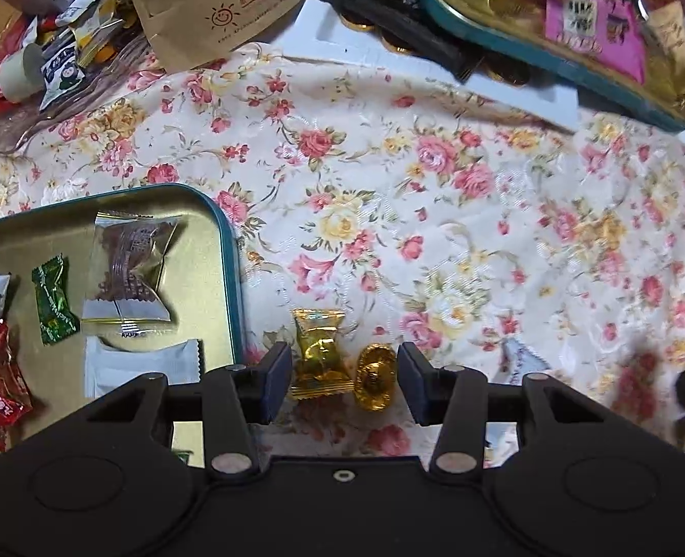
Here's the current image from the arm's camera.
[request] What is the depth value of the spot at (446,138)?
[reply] Roughly 24.5cm
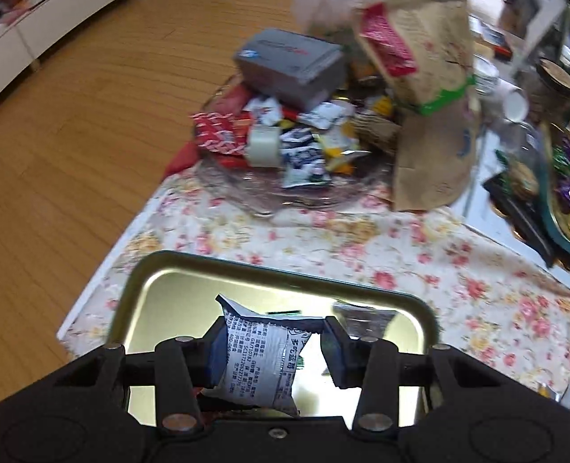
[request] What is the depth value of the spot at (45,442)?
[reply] Roughly 4.2cm
